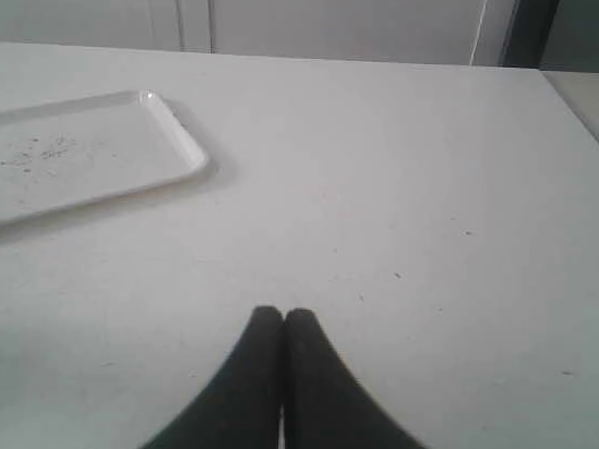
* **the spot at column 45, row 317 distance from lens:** 33 centimeters
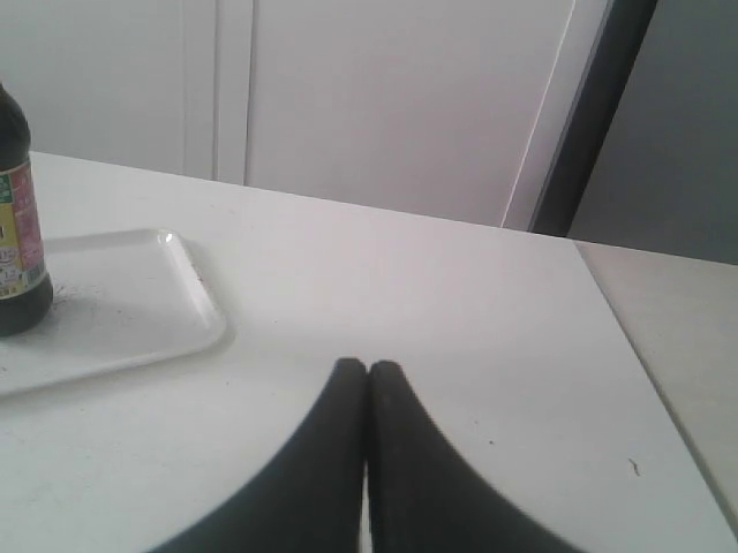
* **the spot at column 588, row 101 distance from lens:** 99 centimeters
